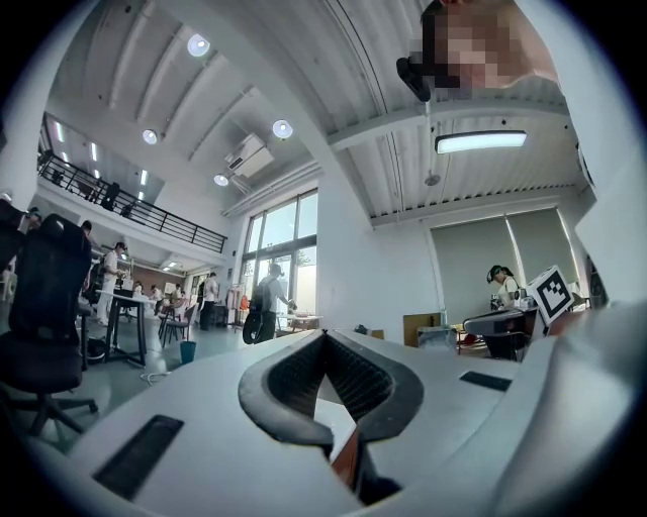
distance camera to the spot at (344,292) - 3121 millimeters
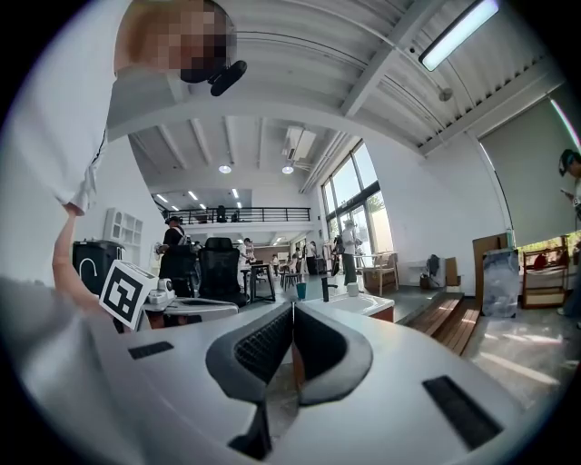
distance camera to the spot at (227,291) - 1631 millimeters
